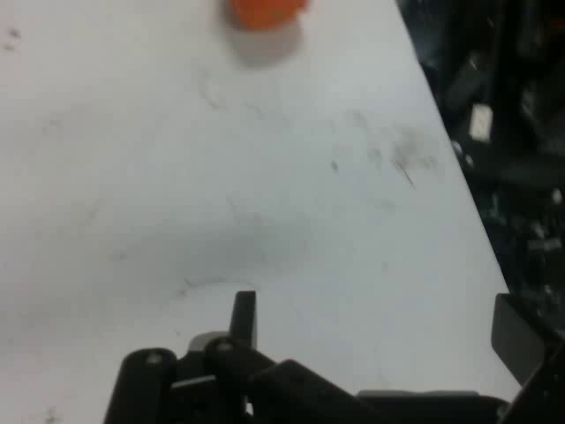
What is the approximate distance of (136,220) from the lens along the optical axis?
13.78 inches

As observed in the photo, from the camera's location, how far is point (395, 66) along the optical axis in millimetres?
378

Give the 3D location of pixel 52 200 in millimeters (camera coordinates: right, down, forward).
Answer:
(-151, -7, 352)

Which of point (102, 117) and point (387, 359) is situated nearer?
point (387, 359)

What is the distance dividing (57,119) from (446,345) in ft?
0.967

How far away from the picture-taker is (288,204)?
0.354 meters

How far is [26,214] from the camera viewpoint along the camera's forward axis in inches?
13.76

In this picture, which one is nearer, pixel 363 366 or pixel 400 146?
pixel 363 366

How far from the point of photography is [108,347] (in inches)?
13.07

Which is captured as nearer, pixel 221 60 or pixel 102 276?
pixel 102 276

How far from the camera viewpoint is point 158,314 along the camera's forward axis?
337 millimetres

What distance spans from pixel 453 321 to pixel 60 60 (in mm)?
317

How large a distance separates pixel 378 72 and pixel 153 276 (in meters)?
0.207

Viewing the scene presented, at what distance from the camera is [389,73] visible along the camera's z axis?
377 millimetres

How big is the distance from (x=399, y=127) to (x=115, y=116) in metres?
0.194

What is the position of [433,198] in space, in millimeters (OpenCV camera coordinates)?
(100, -9, 357)

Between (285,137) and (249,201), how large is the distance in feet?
0.169

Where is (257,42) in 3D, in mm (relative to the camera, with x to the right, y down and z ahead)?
(-18, -120, 380)

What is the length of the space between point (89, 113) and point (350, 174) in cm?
18.2

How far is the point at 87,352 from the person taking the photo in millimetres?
331

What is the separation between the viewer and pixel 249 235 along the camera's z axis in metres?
0.349
